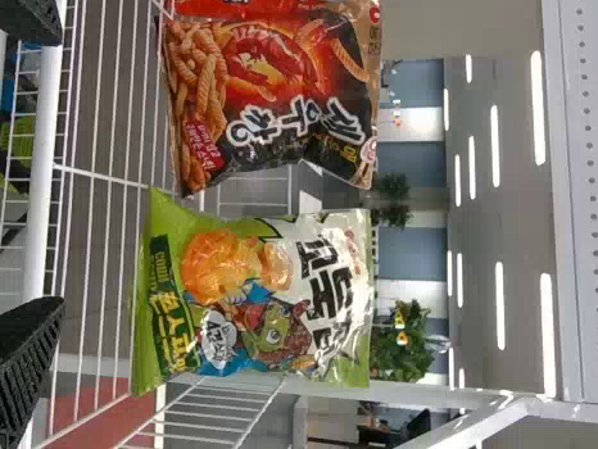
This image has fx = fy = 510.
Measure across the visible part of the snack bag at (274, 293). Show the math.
Physical span ≈ 21.8 cm
Opposite edges: (135, 291), (373, 296)
Apparent span = √((373 − 135)² + (296 − 291)²) = 238 px
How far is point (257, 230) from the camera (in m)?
0.44
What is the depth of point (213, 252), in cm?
41.4
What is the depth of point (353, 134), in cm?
44.7
